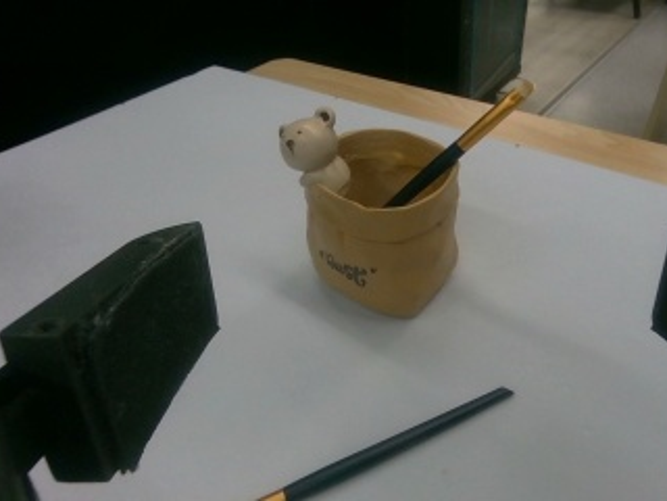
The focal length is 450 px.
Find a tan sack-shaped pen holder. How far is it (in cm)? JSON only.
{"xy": [382, 249], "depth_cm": 21.5}
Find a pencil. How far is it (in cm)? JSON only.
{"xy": [401, 443], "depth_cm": 19.5}
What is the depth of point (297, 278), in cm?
27.9
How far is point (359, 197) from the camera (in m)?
0.270
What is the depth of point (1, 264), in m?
0.303
